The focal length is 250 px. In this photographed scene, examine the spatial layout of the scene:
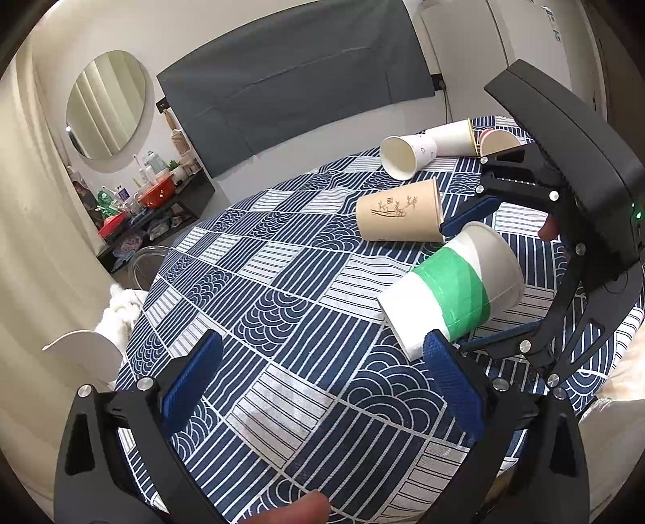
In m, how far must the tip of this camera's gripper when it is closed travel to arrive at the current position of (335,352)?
0.076

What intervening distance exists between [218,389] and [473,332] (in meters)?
0.229

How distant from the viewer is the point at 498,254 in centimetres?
12.4

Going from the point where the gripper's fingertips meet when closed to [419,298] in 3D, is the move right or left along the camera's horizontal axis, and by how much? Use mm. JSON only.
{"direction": "right", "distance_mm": 58}

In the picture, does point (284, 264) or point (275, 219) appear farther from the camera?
point (275, 219)

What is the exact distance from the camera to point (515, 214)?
22.6 cm

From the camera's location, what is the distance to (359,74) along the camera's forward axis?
82.7 centimetres

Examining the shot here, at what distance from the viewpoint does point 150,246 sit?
776 millimetres

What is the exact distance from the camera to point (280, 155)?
40.10 inches

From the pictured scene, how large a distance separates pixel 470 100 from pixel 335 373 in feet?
3.895

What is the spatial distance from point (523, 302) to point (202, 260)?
459 mm

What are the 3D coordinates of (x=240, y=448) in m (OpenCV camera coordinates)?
(-0.065, 0.149, 0.149)

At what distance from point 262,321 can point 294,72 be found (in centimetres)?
100.5

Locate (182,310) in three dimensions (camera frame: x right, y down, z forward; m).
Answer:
(-0.204, 0.069, 0.317)

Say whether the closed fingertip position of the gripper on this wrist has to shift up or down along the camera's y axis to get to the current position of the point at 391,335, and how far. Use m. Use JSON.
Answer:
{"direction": "down", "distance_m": 0.024}

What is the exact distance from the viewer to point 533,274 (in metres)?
0.167

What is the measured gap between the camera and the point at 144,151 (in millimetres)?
864

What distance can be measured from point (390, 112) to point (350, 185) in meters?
0.811

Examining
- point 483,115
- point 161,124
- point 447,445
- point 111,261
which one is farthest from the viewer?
point 111,261

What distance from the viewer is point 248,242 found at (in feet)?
1.279

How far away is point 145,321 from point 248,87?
3.120 ft

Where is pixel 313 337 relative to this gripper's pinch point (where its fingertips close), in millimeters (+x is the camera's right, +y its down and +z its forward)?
(-7, 32, 83)

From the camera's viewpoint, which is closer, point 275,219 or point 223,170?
point 275,219

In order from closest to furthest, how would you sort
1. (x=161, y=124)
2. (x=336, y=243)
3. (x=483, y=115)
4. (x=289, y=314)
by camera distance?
(x=289, y=314)
(x=336, y=243)
(x=483, y=115)
(x=161, y=124)

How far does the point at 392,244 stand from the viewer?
26.6cm

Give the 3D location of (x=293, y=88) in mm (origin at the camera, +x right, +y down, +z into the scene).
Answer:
(-116, -723, 838)

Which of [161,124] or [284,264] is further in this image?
[161,124]
